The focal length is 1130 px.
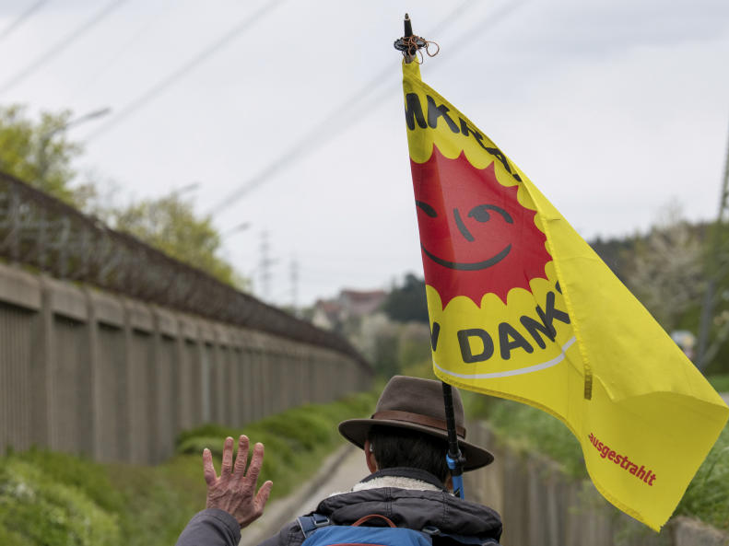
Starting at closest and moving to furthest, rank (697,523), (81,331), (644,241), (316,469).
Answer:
(697,523) < (81,331) < (316,469) < (644,241)

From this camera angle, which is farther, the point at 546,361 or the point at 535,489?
the point at 535,489

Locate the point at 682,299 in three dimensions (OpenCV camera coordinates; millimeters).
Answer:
(15164, 1275, 53762)

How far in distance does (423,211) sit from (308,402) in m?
50.6

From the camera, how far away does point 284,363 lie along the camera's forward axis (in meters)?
45.9

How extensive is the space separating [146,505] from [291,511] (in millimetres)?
6426

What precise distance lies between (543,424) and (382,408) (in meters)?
9.23

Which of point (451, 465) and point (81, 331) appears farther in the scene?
point (81, 331)

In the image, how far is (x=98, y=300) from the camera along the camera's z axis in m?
17.7

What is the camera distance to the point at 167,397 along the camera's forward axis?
23223mm

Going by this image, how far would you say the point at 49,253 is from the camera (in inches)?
612

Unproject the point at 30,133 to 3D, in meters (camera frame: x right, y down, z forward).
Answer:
(-12.09, -5.04, 40.78)

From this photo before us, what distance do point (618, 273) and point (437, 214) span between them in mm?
706

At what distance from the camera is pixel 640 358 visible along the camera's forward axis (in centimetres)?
331

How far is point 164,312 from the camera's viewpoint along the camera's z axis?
23.2 m

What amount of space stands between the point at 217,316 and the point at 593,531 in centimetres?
2251

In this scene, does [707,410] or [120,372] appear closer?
[707,410]

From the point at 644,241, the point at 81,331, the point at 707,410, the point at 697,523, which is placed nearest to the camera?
the point at 707,410

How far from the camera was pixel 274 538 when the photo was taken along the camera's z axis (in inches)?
128

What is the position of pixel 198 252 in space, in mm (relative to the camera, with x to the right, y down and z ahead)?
(-8524, -1042, 57851)

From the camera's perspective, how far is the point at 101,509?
11.8m

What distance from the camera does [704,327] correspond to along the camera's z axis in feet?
56.0

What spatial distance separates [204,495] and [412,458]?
45.1 feet
